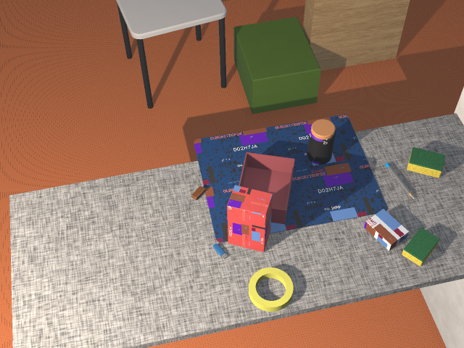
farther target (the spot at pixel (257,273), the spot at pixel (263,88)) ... the spot at pixel (263,88)
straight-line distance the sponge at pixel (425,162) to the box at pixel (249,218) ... 0.57 m
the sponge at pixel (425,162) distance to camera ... 1.84 m
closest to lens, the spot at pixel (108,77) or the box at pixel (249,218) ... the box at pixel (249,218)
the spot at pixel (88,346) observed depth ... 1.56 m
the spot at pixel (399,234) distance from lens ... 1.70 m
